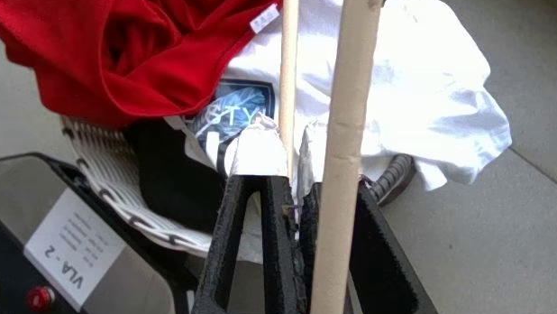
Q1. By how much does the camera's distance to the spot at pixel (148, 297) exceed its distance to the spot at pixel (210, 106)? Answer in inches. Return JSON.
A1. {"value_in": 4.0}

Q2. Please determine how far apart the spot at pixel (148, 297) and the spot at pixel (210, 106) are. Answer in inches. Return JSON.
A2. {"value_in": 8.9}

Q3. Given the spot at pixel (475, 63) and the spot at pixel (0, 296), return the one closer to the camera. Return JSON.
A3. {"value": "spot at pixel (475, 63)"}

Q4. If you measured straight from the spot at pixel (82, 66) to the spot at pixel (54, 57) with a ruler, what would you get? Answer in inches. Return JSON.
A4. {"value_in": 0.9}

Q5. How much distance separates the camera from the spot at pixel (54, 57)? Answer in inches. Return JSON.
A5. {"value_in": 18.4}

